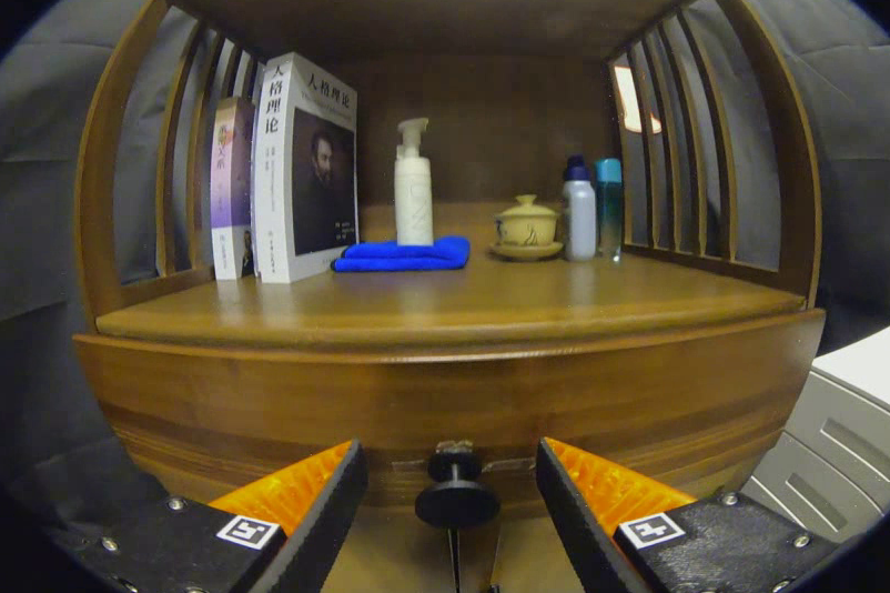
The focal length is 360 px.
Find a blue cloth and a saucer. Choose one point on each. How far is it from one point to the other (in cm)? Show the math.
Blue cloth: at (374, 257), depth: about 36.4 cm
Saucer: at (512, 251), depth: about 39.4 cm
Gap across the image: about 14.6 cm
Depth gap = 39.4 - 36.4 = 3.0 cm
Straight-line distance = sqrt(gap across the image^2 + depth gap^2) = sqrt(14.6^2 + 3.0^2) = 14.9 cm
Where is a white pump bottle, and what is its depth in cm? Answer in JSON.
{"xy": [413, 168], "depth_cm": 39.0}
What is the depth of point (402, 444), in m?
0.16
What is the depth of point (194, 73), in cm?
25.0
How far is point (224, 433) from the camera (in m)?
0.16
